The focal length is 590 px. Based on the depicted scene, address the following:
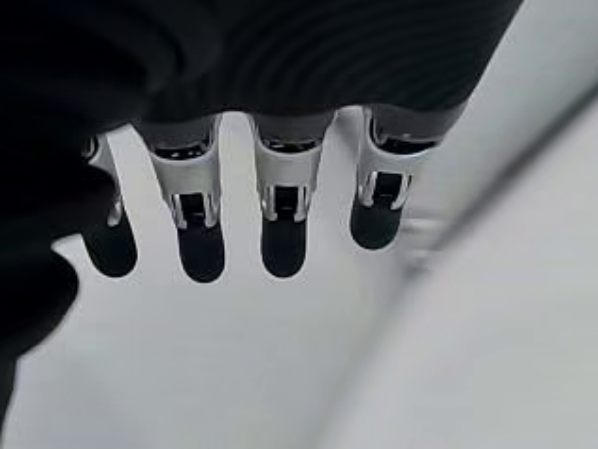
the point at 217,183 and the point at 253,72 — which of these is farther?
the point at 217,183

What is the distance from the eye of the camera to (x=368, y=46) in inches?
3.23

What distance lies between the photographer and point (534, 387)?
1.149 feet

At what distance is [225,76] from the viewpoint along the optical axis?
86mm

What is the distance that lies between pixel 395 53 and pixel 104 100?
40 mm

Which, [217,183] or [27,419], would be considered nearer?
[217,183]

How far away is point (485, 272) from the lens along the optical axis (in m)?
0.494

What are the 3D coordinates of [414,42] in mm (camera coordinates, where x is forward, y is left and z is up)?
(83, -15, 23)

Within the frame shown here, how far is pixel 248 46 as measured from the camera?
0.080 m

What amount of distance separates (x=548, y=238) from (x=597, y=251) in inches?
2.07

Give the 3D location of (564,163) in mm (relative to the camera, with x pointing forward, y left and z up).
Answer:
(538, -226, 50)

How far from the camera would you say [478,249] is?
53.2 centimetres

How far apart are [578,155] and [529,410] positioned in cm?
27.3

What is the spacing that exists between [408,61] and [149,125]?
45 mm

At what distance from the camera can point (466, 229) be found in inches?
22.06

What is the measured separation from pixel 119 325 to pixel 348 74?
37.2 centimetres

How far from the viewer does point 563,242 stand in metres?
0.451

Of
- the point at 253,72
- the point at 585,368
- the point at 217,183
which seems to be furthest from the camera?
the point at 585,368

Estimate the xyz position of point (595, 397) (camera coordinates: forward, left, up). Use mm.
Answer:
(319, -158, -93)

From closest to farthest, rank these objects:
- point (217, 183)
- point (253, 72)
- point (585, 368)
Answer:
point (253, 72), point (217, 183), point (585, 368)

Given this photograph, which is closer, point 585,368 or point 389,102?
point 389,102

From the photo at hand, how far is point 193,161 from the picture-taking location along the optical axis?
13.0 cm
